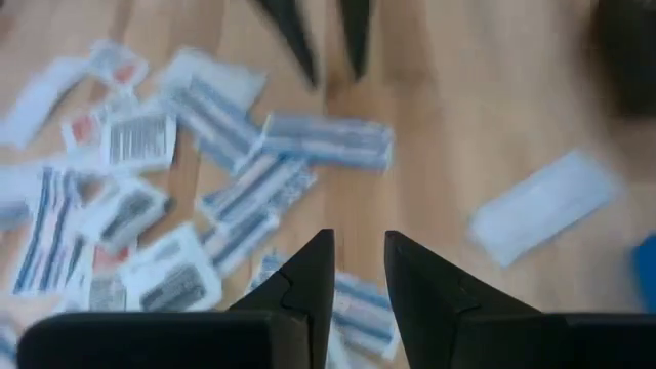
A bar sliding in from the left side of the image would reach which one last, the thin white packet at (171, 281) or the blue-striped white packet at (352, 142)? The blue-striped white packet.
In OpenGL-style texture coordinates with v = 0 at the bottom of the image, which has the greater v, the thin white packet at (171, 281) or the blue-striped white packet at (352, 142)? The blue-striped white packet.
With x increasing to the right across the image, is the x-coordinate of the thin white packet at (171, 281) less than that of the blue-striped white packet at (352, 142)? Yes.
